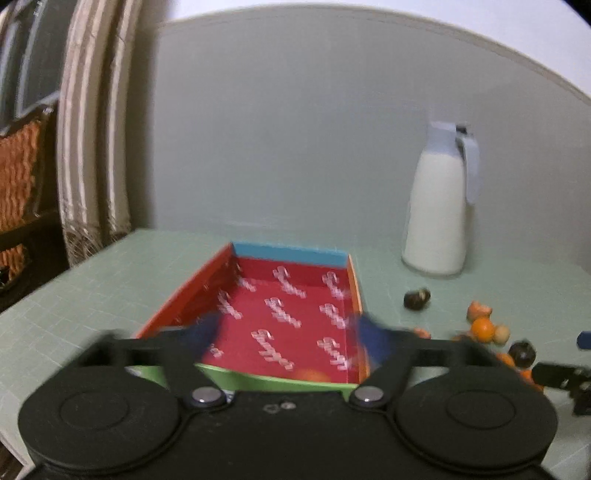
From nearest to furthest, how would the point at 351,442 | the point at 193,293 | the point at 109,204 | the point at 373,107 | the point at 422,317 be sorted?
the point at 351,442
the point at 193,293
the point at 422,317
the point at 373,107
the point at 109,204

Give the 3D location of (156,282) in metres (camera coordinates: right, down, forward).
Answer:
(-0.197, 0.046, 0.371)

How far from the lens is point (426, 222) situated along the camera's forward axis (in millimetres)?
422

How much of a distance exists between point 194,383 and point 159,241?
53.1 centimetres

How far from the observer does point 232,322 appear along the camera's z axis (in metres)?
0.297

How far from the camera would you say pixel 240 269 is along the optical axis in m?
0.391

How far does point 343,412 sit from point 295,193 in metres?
0.557

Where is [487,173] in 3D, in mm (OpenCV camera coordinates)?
(459, -180, 499)

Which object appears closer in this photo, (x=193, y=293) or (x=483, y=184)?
(x=193, y=293)

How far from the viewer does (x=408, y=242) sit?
0.468 metres

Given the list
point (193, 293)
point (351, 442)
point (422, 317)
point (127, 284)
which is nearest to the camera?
point (351, 442)

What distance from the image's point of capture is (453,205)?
387 mm

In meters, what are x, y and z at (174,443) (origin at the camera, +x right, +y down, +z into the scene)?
(-0.023, 0.039, 0.041)

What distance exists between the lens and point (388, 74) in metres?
0.471

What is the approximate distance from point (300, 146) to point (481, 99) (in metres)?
0.450

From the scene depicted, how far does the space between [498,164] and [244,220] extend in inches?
24.64

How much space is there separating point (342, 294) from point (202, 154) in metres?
0.452

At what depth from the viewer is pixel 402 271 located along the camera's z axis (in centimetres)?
45.6

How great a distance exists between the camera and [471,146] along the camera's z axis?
33.0cm

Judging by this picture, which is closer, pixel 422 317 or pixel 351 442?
pixel 351 442

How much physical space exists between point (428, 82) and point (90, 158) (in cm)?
77.7

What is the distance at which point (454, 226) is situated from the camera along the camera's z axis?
39.9cm

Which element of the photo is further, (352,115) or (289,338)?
(352,115)
